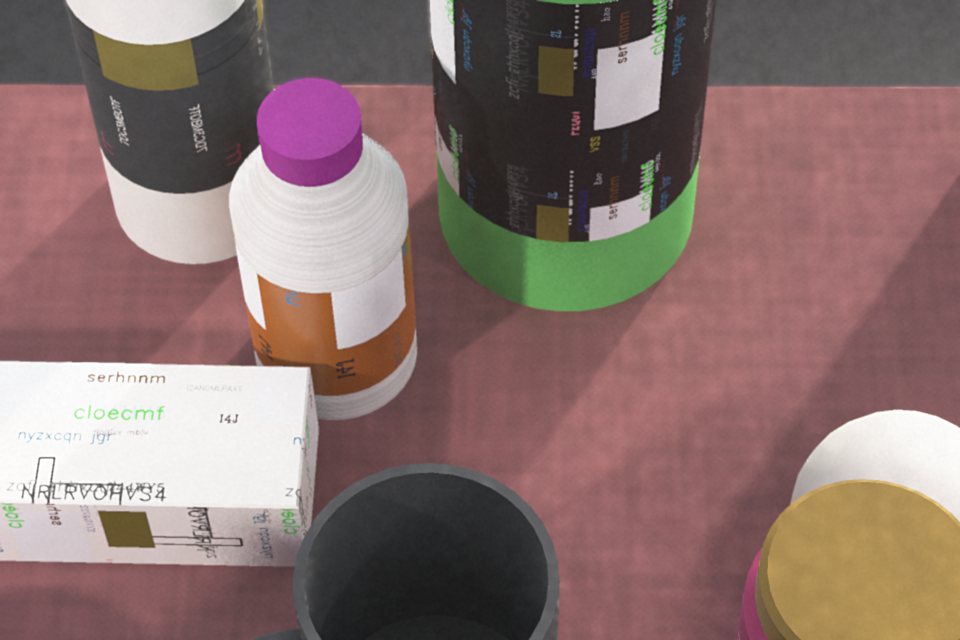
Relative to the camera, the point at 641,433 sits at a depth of 756 millimetres.
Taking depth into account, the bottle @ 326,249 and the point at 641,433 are 133 millimetres apart.
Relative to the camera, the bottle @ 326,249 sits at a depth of 686 millimetres.
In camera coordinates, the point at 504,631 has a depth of 709 millimetres.
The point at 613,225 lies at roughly 745 millimetres from the camera.
